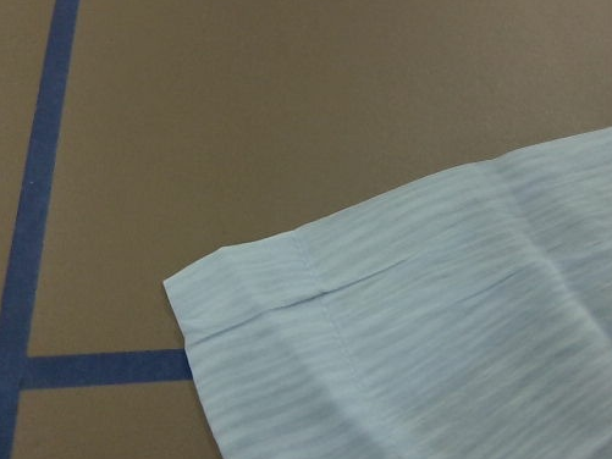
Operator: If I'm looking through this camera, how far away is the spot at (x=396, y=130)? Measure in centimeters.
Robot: 23.3 cm
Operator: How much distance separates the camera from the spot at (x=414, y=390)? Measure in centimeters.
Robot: 17.7 cm
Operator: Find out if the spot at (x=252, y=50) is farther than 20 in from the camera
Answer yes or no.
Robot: no
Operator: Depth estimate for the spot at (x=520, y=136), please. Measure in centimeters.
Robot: 23.9 cm
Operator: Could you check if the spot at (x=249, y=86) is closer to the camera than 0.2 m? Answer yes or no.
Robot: no
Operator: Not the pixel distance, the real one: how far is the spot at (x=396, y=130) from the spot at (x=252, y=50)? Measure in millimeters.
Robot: 72 mm
